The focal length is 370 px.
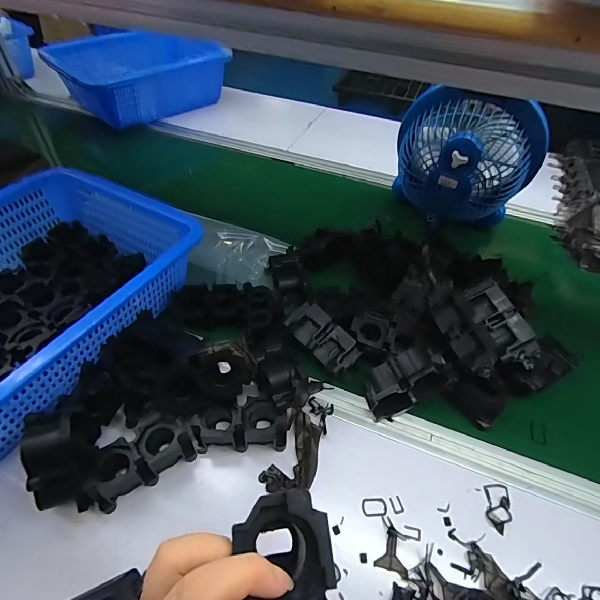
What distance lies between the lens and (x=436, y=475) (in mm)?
407

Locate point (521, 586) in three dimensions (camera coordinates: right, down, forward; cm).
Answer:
(20.3, 26.2, 34.3)

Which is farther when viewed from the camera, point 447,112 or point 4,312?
point 447,112

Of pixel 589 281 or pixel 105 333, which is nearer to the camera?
pixel 105 333

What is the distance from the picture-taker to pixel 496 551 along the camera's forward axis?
36.1 cm

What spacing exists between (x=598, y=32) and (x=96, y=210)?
2.004 feet

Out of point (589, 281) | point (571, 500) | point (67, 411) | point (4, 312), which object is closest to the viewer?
point (67, 411)

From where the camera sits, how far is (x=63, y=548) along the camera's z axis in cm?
36.5

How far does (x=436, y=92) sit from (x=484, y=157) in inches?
5.26

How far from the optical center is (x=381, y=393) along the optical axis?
1.387 feet

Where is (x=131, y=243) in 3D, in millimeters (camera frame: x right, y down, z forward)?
(-253, -85, 563)

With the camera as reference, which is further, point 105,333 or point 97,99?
point 97,99

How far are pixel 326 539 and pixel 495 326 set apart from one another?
36.5cm

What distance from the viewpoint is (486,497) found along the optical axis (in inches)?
15.46

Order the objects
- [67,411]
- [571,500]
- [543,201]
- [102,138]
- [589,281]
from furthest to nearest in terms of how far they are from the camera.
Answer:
[102,138]
[589,281]
[543,201]
[571,500]
[67,411]

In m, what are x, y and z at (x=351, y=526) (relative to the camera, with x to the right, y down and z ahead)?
(0.051, 0.225, 0.372)

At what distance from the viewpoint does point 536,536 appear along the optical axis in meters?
0.371

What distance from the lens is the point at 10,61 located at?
40.54 inches

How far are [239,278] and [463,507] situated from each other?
1.415 feet

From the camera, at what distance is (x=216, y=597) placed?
0.165 metres

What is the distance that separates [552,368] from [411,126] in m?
0.434

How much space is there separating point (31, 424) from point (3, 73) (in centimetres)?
114.2

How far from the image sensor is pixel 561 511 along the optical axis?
0.385 metres
